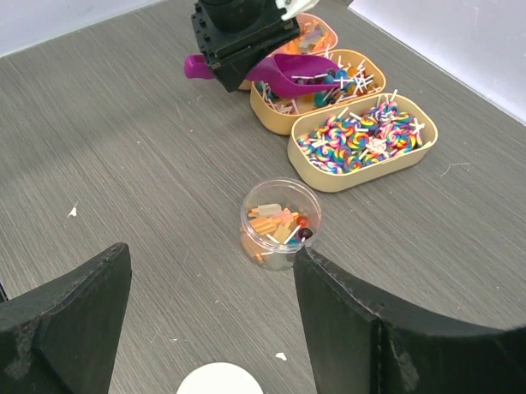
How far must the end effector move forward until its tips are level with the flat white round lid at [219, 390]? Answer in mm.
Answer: 6 millimeters
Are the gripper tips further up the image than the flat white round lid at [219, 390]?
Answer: yes
